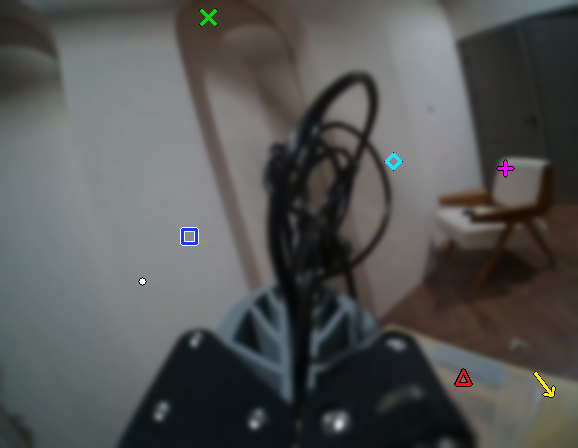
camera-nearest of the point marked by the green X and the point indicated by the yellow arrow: the point indicated by the yellow arrow
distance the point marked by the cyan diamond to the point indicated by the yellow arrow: 1.8 meters
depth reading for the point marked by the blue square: 1.2 meters
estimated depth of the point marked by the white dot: 1.1 meters
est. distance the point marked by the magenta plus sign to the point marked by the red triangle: 2.4 meters
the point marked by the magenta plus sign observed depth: 2.0 meters
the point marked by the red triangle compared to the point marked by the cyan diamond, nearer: the point marked by the red triangle
